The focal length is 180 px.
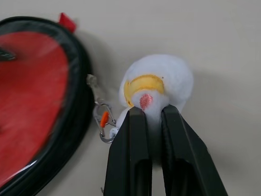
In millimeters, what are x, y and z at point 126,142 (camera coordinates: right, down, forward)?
(-1, 17, 68)

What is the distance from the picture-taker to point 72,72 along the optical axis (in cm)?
16.5

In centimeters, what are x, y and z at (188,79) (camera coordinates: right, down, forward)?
(3.2, -1.0, 9.9)

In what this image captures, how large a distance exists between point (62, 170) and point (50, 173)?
1.6 cm

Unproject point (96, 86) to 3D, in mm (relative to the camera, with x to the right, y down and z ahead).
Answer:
(-32, -10, 168)

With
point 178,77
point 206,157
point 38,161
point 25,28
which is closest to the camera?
point 206,157

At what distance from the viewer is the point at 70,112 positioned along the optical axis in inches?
5.93

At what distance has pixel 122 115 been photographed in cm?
10.0

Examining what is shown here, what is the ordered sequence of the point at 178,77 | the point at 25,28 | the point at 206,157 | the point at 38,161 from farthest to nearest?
the point at 25,28 → the point at 38,161 → the point at 178,77 → the point at 206,157

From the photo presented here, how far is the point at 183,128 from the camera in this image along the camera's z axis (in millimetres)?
70

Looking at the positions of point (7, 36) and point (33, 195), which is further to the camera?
point (7, 36)

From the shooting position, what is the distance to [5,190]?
135 millimetres

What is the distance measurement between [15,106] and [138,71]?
0.14 meters

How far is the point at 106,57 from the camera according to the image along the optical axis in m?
0.19

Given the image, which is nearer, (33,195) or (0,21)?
(33,195)

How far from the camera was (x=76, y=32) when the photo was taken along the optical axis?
21.4 centimetres

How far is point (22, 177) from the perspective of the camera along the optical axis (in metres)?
0.14

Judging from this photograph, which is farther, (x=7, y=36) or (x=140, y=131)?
(x=7, y=36)

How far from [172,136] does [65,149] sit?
10.7cm

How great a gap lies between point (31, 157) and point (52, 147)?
1.8 cm

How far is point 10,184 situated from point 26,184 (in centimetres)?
1.0

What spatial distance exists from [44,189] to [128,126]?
0.13m

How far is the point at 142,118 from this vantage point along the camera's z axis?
0.07m
